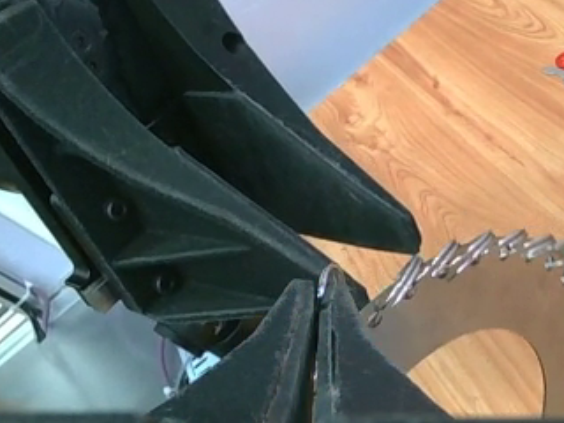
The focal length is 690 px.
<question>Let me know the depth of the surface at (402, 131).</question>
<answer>Roughly 717 millimeters.</answer>
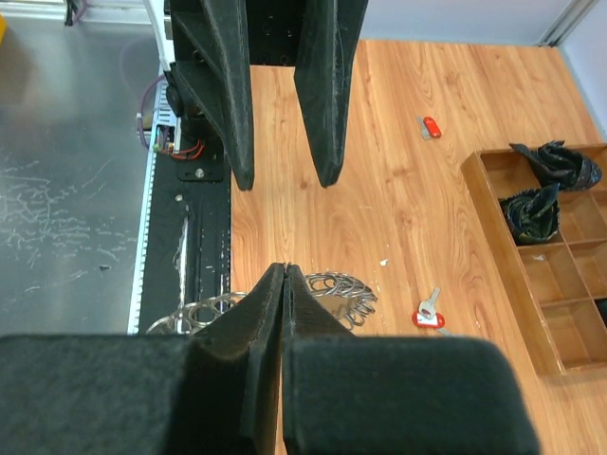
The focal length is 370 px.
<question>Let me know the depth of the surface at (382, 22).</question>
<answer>Roughly 776 millimeters.</answer>
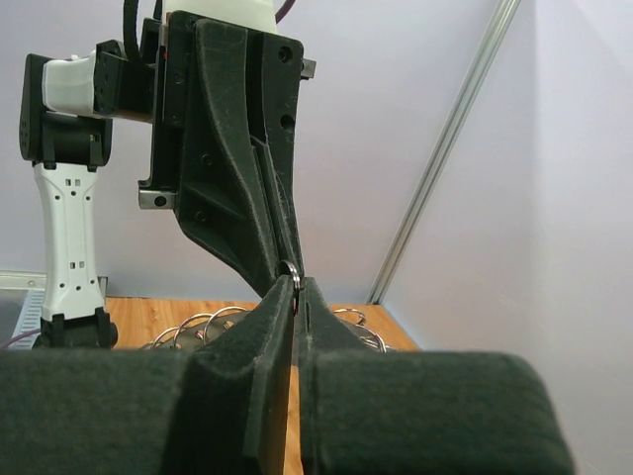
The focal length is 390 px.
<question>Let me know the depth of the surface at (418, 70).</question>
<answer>Roughly 883 millimeters.</answer>
